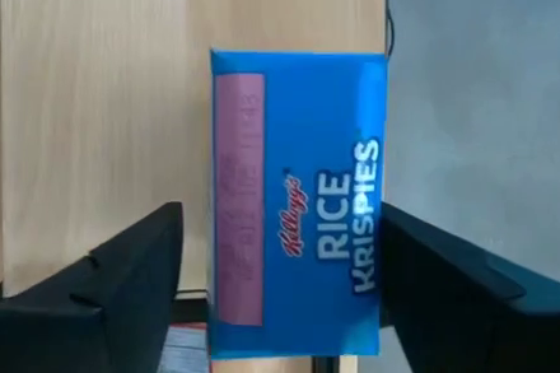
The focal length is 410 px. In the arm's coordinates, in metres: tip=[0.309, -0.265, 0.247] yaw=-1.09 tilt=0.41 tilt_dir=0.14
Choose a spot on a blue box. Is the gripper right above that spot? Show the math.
Blue box: pixel (298, 204)
Going straight down, the gripper lands at: (278, 217)
Offset right in the picture ~ -0.002 m
Offset up in the picture ~ 0.007 m
Picture right, in the arm's axes = (cos(yaw), sin(yaw)) = (cos(-1.09), sin(-1.09)) = (0.462, -0.887)
Picture up, in the arm's axes = (-sin(yaw), cos(yaw)) = (0.887, 0.462)
Move = offset right * picture right + offset up * picture up = -0.002 * (0.462, -0.887) + 0.007 * (0.887, 0.462) = (0.005, 0.005) m
Target = tip + move = (0.309, -0.265) + (0.005, 0.005) = (0.314, -0.260) m
Length of the move = sqrt(0.005**2 + 0.005**2) = 0.007 m
Lined up (within 0.02 m)? 0.007 < 0.02, so yes
